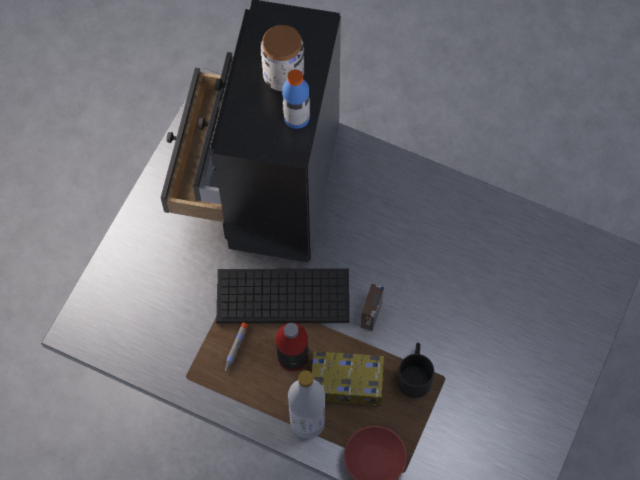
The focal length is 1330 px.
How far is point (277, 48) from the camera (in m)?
2.62
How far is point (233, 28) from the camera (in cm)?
419.0
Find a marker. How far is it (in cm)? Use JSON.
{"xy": [236, 345], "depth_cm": 297.7}
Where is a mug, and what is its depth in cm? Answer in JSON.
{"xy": [415, 374], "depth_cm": 295.8}
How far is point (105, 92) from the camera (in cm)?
409.6
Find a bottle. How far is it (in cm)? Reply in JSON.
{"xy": [306, 406], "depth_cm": 271.9}
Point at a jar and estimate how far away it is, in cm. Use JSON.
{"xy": [281, 55], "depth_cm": 261.4}
